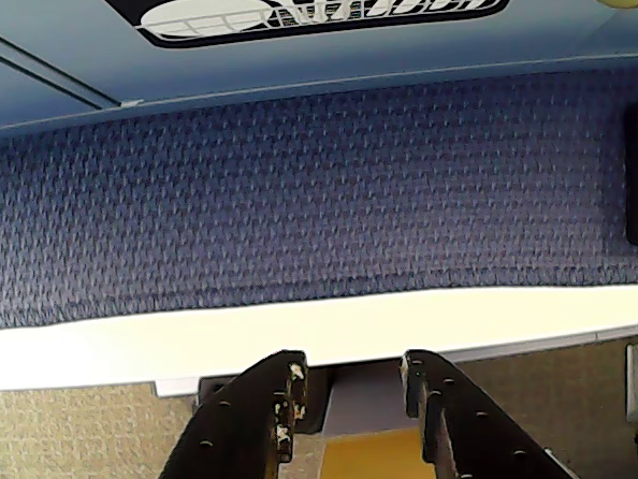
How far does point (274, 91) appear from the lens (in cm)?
33.7

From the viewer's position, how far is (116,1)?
0.735 feet

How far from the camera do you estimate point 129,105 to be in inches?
13.36

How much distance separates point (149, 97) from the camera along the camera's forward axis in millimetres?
333

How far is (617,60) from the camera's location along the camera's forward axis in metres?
0.328

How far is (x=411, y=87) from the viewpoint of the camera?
0.335 meters

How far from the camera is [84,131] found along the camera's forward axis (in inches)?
13.50

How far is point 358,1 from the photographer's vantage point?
24.1cm

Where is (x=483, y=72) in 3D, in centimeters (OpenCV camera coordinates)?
(7.9, -8.0, 33.1)

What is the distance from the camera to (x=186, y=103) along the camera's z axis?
13.40 inches
